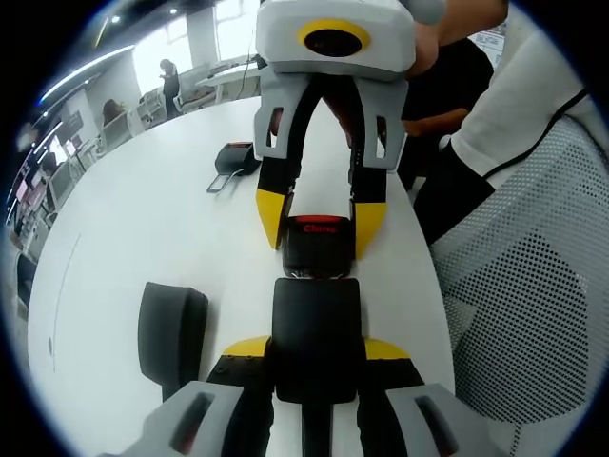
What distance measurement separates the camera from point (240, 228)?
0.566 feet

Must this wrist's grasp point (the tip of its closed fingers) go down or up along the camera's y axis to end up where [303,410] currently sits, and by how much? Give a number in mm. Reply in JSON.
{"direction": "down", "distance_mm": 29}

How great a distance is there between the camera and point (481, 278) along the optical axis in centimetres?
11.4

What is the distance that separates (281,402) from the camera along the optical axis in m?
0.099

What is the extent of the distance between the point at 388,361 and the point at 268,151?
0.138 metres

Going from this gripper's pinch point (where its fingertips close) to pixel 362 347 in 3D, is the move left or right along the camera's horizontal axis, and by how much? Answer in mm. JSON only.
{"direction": "right", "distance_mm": 23}

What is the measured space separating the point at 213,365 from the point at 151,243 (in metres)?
0.141

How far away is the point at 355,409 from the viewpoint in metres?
0.093

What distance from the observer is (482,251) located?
11.5 centimetres

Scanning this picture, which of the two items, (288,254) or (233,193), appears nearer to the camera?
(288,254)

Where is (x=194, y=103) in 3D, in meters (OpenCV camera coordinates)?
(-1.461, -1.743, 1.732)

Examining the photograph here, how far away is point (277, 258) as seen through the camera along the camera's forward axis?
157mm

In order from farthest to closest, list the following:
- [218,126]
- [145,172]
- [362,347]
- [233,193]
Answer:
1. [218,126]
2. [145,172]
3. [233,193]
4. [362,347]

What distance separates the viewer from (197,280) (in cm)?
14.4

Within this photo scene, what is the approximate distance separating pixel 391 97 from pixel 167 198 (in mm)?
252

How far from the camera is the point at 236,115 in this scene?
34.0 cm

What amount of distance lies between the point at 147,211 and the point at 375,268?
263 millimetres

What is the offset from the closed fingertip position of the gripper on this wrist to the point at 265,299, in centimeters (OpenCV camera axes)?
(-3.7, -1.9, 2.3)

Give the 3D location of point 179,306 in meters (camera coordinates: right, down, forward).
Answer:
(-0.088, 0.041, 0.108)

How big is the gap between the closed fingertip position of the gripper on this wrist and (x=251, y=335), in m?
0.046

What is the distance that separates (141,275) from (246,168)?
16.4 cm

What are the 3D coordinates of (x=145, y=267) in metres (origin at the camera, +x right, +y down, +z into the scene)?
(-0.164, 0.023, 0.147)

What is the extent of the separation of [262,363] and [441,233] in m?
0.180

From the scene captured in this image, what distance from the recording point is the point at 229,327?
125 mm

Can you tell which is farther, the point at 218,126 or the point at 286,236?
the point at 218,126

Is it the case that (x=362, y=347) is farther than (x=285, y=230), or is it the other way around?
(x=285, y=230)

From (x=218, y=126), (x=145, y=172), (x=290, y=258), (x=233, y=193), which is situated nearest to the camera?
(x=290, y=258)
